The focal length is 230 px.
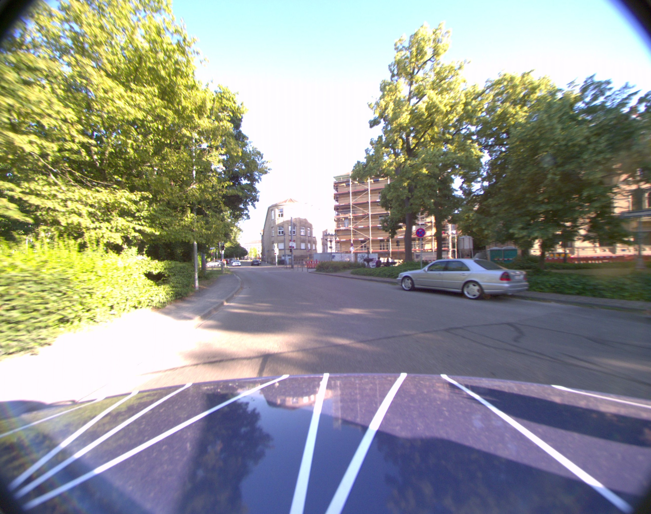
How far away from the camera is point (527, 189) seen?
931cm

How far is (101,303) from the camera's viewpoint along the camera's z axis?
4968 millimetres

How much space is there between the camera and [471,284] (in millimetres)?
7595

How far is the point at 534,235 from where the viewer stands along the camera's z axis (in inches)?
321

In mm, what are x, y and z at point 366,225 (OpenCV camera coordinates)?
(6643, -5761, 38705)

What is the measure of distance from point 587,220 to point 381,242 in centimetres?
3086

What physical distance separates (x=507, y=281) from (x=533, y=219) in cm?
496

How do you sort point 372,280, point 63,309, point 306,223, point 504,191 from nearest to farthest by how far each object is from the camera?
point 63,309
point 504,191
point 372,280
point 306,223

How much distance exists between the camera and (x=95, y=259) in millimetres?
4834

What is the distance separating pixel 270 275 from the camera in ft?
69.5

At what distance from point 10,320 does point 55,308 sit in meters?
0.61

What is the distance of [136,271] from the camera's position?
6595 millimetres

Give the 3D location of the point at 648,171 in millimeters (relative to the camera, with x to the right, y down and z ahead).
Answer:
(9623, -2632, 6838)

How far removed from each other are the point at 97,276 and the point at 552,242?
13.8 metres

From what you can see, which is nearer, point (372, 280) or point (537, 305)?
point (537, 305)

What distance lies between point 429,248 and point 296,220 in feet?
116

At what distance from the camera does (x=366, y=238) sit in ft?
122

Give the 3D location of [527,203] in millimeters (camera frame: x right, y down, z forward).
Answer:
(8359, -2338, 9543)

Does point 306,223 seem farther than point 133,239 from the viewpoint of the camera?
Yes

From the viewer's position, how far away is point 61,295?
161 inches

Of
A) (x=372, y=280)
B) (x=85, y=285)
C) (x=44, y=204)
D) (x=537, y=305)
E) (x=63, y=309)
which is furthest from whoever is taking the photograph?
(x=372, y=280)

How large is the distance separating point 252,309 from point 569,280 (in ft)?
38.6

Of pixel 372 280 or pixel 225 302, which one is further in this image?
pixel 372 280
